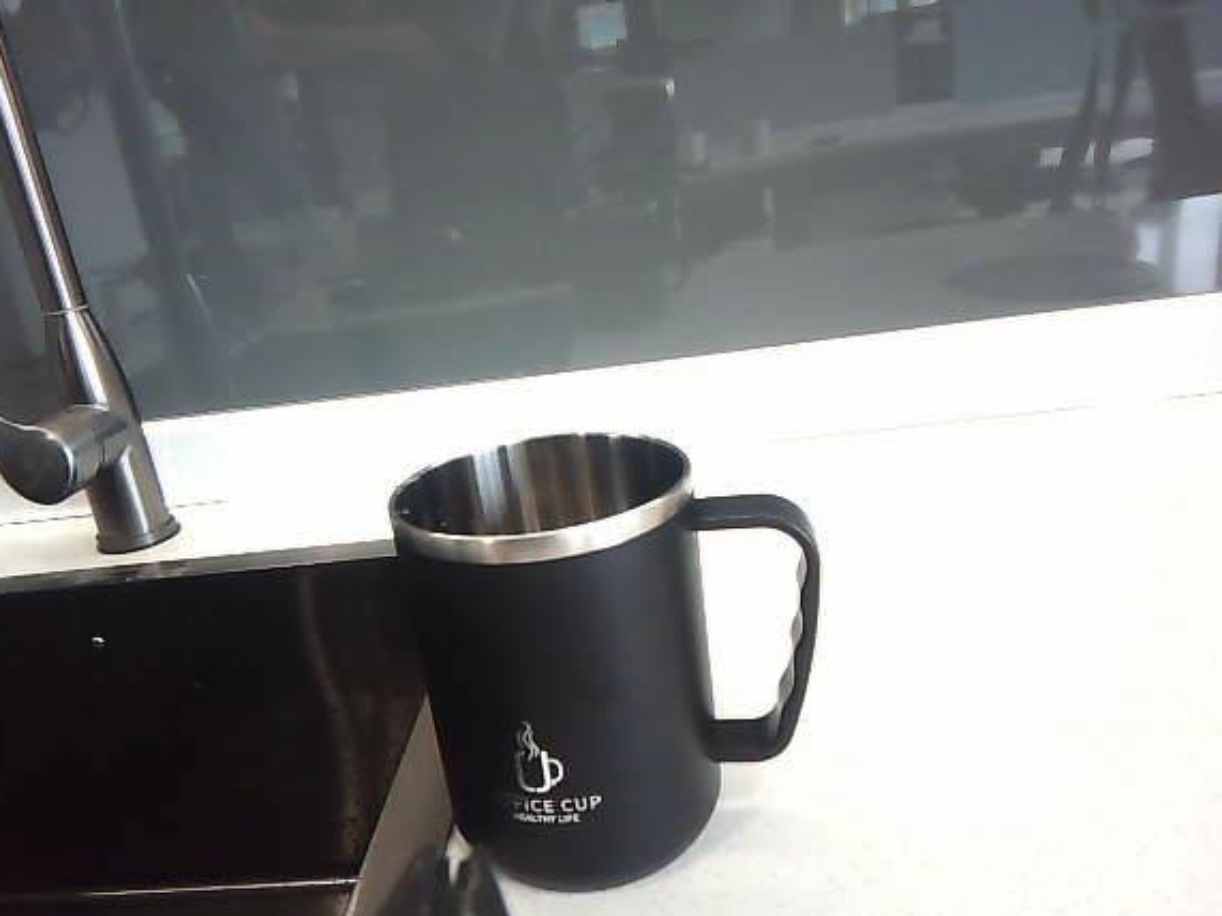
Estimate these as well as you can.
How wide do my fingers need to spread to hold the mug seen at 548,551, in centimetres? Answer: 11 centimetres
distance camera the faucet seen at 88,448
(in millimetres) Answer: 533 millimetres
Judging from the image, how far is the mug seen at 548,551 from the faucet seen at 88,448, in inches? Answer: 16 inches
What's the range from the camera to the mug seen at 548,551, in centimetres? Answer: 23 centimetres
